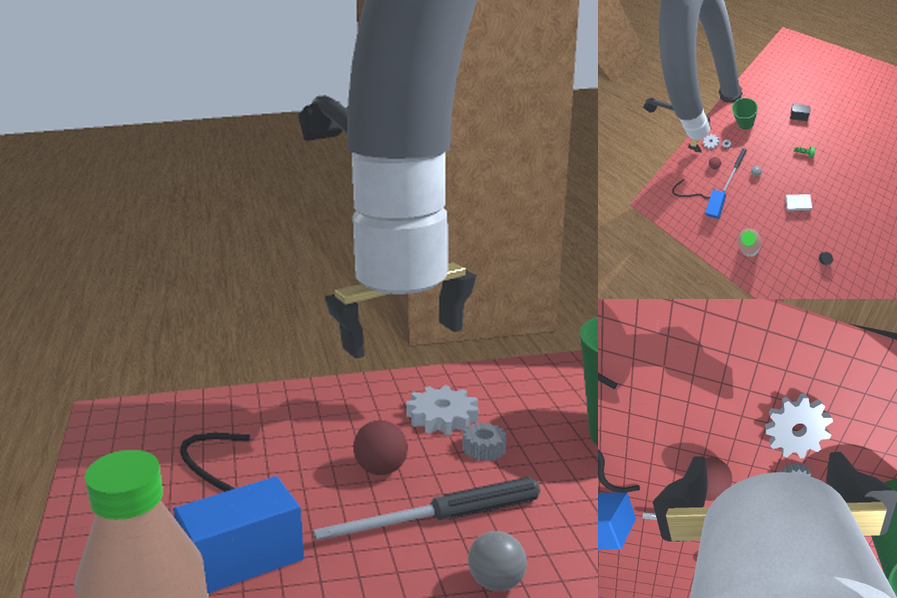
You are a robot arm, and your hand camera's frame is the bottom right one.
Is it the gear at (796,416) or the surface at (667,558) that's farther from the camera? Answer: surface at (667,558)
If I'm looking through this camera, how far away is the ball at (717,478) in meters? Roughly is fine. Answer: 0.22
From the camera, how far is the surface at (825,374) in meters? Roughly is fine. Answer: 0.22
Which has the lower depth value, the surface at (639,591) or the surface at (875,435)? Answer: surface at (875,435)
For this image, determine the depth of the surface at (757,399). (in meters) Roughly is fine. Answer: 0.23
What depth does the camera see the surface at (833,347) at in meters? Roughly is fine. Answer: 0.21
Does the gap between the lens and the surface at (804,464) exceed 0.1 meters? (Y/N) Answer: Y
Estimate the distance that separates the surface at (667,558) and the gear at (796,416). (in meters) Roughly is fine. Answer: 0.24
